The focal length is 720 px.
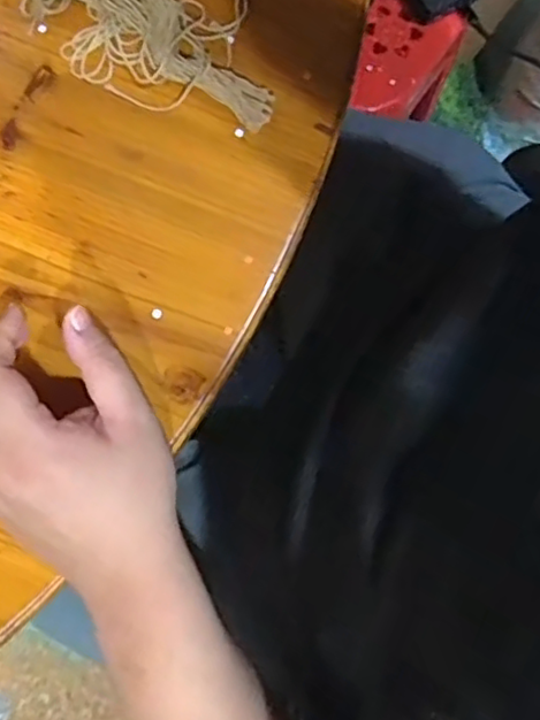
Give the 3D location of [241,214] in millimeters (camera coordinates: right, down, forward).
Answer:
(-19, -92, 438)

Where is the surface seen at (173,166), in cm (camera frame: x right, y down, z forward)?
(-6.1, -12.3, 43.8)

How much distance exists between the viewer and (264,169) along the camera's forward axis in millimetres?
443

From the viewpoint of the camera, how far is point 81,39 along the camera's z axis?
0.434 metres

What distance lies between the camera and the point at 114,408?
36.3 centimetres

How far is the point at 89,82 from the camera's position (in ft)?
1.429

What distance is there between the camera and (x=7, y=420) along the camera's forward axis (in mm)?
335

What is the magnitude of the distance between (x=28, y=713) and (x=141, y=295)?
929mm

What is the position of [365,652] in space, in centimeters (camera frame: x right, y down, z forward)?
(4.1, 12.8, 35.3)

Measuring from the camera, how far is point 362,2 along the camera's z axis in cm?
45.7

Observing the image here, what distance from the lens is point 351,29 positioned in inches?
17.94

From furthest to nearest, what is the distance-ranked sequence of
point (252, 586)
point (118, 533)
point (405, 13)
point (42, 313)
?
point (405, 13)
point (252, 586)
point (42, 313)
point (118, 533)

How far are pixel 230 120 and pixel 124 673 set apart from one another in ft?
1.037

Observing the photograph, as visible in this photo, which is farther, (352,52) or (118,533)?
(352,52)

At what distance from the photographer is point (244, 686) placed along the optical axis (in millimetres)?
392

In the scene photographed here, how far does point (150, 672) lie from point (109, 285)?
20.7 centimetres

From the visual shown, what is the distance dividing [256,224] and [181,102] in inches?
3.66

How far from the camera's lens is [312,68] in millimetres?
451

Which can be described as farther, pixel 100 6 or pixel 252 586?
pixel 252 586

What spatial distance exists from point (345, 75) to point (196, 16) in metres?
0.105

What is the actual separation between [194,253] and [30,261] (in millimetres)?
100

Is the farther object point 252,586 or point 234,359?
point 252,586

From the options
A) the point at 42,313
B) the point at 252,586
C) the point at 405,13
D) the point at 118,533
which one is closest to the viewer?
the point at 118,533
